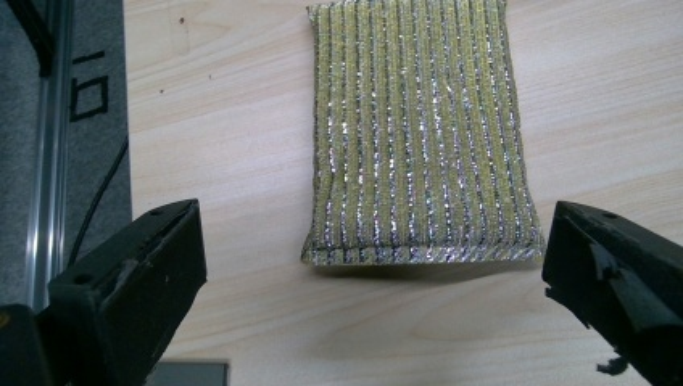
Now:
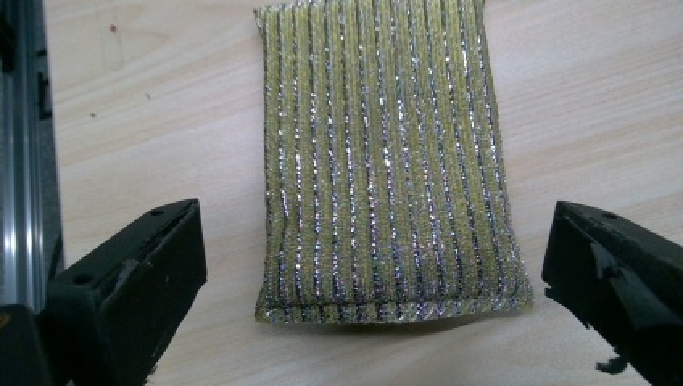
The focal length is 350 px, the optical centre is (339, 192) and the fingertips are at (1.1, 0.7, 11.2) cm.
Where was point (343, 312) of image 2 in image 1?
[380, 254]
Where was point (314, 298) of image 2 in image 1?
[356, 240]
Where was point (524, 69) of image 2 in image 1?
[539, 63]
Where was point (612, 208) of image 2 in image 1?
[617, 180]
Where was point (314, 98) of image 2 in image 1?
[360, 76]
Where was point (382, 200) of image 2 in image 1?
[417, 158]
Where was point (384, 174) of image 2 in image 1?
[419, 138]
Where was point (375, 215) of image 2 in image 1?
[411, 170]
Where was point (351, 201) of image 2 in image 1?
[391, 159]
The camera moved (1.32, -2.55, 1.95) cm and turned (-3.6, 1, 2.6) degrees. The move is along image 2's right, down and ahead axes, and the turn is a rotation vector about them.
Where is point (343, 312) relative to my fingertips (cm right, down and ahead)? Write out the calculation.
In image 1: (380, 254)
Lens distortion: small
Corrected for the turn = (380, 254) rotated by (3.6, -1, -2.6) degrees = (376, 230)
Disparity in y = 230 - 312 = -82 px
Pixels from centre = 230 - 192 = 38 px
Depth = (focal length * move down - pixels from centre * move ahead) / disparity = (350 * (-2.55) - 38 * 1.95) / (-82) = (-892.5 - 74.1) / (-82) = -966.6 / (-82) = 11.8 cm
Right of the camera = (x - centre x) * depth / focal length = (343 - 339) * 11.8 / 350 = 0.1 cm
Down from the camera = (y - centre y) * depth / focal length = (312 - 192) * 11.8 / 350 = 4.0 cm
Offset = (right, down, depth) - fingertips = (0.1, 4.0, 11.8) - (1.1, 0.7, 11.2) = (-1.0, 3.3, 0.6) cm
If I closed now, would that point be between the fingertips? no
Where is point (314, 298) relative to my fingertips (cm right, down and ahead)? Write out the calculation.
In image 1: (356, 240)
Lens distortion: small
Corrected for the turn = (356, 240) rotated by (3.6, -1, -2.6) degrees = (351, 217)
Disparity in y = 217 - 298 = -81 px
Pixels from centre = 217 - 192 = 25 px
Depth = (focal length * move down - pixels from centre * move ahead) / disparity = (350 * (-2.55) - 25 * 1.95) / (-81) = (-892.5 - 48.75) / (-81) = -941.25 / (-81) = 11.6 cm
Right of the camera = (x - centre x) * depth / focal length = (314 - 339) * 11.6 / 350 = -0.8 cm
Down from the camera = (y - centre y) * depth / focal length = (298 - 192) * 11.6 / 350 = 3.5 cm
Offset = (right, down, depth) - fingertips = (-0.8, 3.5, 11.6) - (1.1, 0.7, 11.2) = (-1.9, 2.8, 0.4) cm
If I closed now, would that point be between the fingertips? no
